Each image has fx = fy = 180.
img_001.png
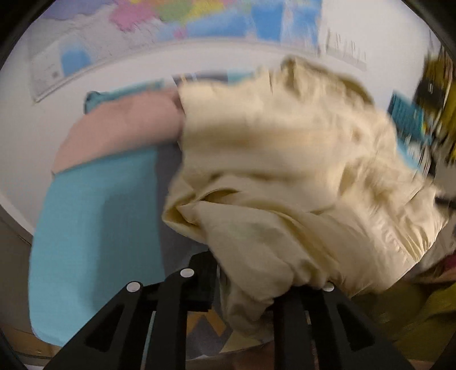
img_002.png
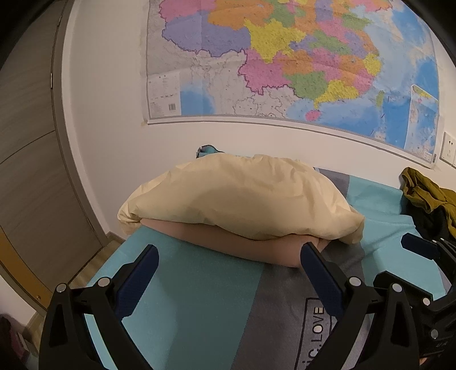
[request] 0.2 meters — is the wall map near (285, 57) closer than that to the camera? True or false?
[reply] False.
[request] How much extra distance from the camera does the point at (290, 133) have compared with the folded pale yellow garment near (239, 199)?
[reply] Around 0.136 meters deeper.
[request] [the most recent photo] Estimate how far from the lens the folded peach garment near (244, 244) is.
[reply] It's roughly 0.233 meters from the lens.
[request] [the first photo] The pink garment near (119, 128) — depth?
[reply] Approximately 0.239 meters.
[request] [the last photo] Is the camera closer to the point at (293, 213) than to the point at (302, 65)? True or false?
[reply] True.
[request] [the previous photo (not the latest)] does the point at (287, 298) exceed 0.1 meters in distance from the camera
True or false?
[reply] False.
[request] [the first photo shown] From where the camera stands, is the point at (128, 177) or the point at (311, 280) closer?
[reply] Going with the point at (311, 280).
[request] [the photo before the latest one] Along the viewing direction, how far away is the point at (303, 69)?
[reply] 0.391 meters from the camera.
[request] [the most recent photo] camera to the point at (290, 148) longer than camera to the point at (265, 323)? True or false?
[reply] True.
